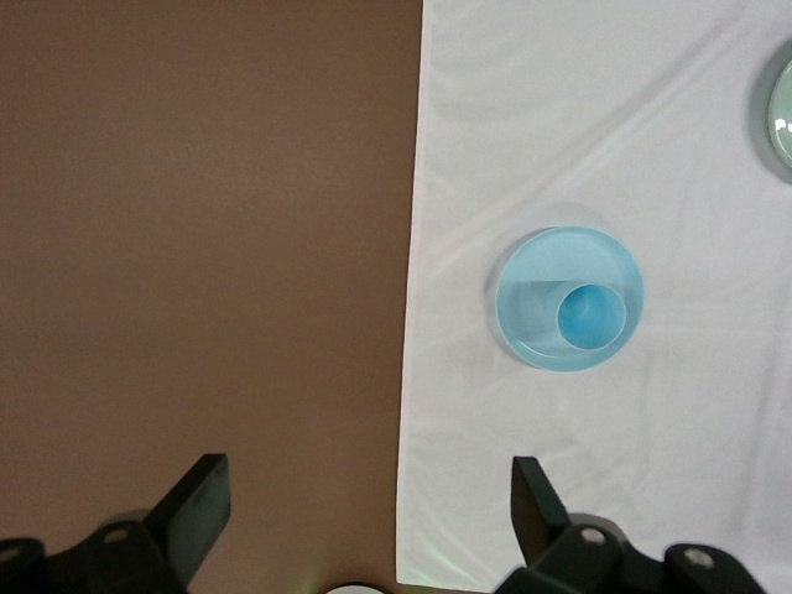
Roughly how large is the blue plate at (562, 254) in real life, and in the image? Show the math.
Physical size ≈ 18.3 cm
Edges: (496, 298), (642, 298)
Size in pixels = 642 - 496 = 146 px
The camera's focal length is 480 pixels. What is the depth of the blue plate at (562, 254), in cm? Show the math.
Depth = focal length · physical size / size in pixels = 480 · 18.3 / 146 = 60.2 cm
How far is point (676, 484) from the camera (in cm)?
65.4
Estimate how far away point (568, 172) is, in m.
0.58
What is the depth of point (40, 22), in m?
0.56
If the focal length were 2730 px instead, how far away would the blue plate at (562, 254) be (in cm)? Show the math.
Depth = focal length · physical size / size in pixels = 2730 · 18.3 / 146 = 342.2 cm
